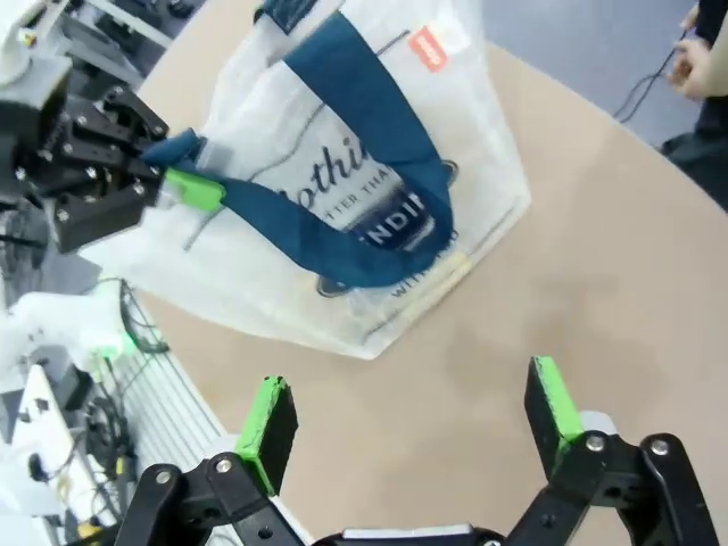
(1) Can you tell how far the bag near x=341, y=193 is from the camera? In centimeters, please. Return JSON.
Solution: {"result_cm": 23.5}
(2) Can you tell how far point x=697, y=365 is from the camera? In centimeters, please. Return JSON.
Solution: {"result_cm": 30.6}
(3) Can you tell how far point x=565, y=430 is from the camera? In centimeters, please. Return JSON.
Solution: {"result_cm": 9.4}
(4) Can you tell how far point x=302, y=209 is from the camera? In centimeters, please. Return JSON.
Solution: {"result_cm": 22.9}
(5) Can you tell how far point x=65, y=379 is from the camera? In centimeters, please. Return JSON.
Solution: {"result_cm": 78.0}
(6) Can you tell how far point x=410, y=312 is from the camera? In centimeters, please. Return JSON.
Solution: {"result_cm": 41.7}
